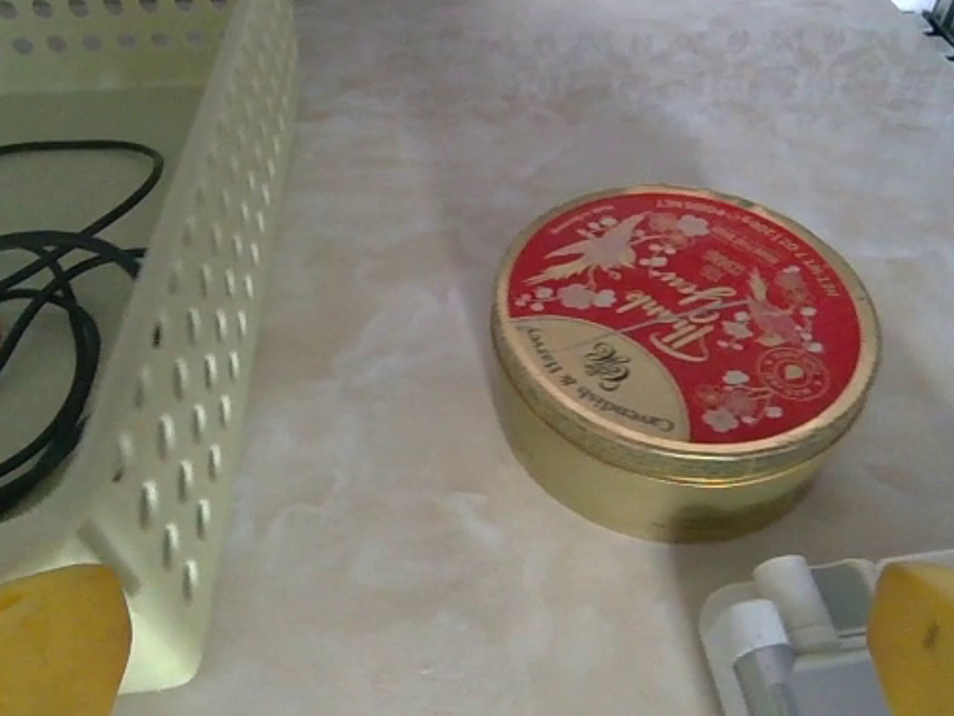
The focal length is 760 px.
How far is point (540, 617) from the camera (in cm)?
17.7
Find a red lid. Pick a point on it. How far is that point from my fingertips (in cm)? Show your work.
Where the fingertips would meet: pixel (502, 604), depth ~ 9.3 cm
Red lid: pixel (686, 354), depth ~ 18.3 cm
Ahead = object depth - fingertip depth = 18.3 - 9.3 = 9.0 cm
Right of the fingertips ~ 4.5 cm
Down from the fingertips ~ -2.7 cm
Straight-line distance = sqrt(ahead**2 + right**2 + down**2) = sqrt(9.0**2 + 4.5**2 + (-2.7)**2) = 10.4 cm
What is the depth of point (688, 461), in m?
0.165
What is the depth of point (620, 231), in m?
0.214
